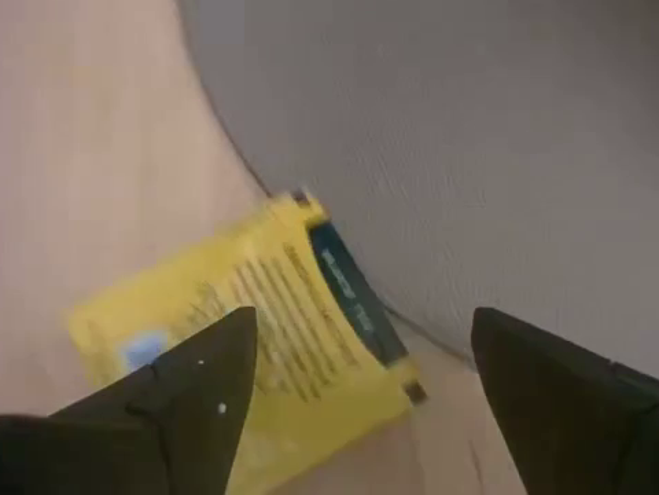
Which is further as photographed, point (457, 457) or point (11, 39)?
point (11, 39)

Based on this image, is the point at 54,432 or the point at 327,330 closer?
the point at 54,432

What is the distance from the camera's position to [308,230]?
0.408ft

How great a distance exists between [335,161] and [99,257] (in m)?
0.074

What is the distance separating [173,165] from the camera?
13.6cm

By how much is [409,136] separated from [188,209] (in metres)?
0.071

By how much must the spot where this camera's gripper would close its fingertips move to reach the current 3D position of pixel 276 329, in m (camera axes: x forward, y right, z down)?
(0.007, -0.024, 0.002)

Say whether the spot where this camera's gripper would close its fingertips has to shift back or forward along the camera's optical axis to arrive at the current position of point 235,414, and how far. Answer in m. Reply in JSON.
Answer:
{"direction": "back", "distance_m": 0.022}

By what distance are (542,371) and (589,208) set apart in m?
0.076

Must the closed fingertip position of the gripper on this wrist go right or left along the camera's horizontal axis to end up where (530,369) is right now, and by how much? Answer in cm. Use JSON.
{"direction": "right", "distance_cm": 2.7}

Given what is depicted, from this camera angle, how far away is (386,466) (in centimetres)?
11.1

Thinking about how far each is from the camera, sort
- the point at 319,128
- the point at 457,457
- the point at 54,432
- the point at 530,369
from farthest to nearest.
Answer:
the point at 319,128 > the point at 457,457 > the point at 530,369 > the point at 54,432

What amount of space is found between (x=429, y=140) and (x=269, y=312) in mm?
72

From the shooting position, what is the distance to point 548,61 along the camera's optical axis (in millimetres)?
149

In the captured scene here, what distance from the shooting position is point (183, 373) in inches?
2.74

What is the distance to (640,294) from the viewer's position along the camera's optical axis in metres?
0.125

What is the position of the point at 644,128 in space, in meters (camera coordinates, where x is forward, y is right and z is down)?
(0.141, 0.101, -0.038)

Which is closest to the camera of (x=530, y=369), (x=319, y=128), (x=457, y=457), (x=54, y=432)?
(x=54, y=432)

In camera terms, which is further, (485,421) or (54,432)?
(485,421)

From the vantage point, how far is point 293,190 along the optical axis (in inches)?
5.25

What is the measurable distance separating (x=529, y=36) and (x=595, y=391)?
13.0cm

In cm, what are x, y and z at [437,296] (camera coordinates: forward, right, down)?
(12.4, 3.0, 1.4)

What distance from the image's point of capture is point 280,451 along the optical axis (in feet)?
0.359

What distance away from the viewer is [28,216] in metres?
0.130

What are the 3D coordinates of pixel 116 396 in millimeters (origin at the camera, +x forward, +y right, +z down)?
(62, -30, 21)

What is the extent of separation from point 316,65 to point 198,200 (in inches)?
2.34

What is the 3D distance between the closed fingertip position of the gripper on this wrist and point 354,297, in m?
0.013
